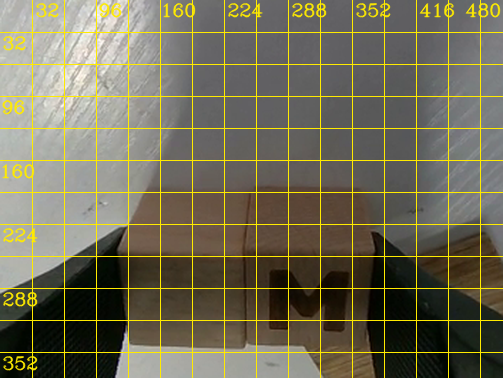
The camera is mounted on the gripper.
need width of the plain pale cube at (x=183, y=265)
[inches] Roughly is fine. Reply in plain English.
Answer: The width of the plain pale cube at (x=183, y=265) is 1 inch.
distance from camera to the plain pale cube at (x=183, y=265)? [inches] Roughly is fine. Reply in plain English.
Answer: The plain pale cube at (x=183, y=265) sits 5 inches from the camera.
